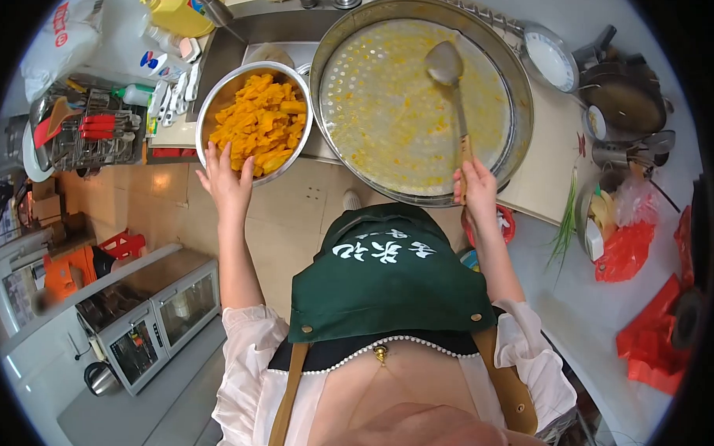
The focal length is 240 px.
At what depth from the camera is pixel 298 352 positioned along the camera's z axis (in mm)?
216

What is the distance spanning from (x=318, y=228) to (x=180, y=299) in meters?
1.053

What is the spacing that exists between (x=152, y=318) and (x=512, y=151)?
1.648 meters

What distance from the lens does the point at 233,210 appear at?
0.354 metres

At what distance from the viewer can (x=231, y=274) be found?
36.2 centimetres

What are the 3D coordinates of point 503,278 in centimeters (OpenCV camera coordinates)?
(24.2, 8.7, 33.3)

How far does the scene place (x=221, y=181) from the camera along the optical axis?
13.50 inches

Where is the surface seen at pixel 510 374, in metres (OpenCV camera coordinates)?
(0.151, 0.143, 0.160)

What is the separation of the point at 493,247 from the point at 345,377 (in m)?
0.291

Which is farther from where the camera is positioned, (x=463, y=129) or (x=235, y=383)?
(x=463, y=129)

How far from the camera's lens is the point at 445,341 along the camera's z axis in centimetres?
19.8

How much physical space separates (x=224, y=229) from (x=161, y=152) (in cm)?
133.3

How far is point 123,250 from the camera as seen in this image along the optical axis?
1.473m

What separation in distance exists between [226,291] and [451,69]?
621 mm

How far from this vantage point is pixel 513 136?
1.608 ft

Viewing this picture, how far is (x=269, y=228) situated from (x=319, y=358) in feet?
4.327

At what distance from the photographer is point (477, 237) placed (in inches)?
14.24

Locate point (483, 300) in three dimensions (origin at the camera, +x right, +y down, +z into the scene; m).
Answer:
(0.143, 0.085, 0.230)

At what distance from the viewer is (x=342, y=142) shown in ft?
1.765
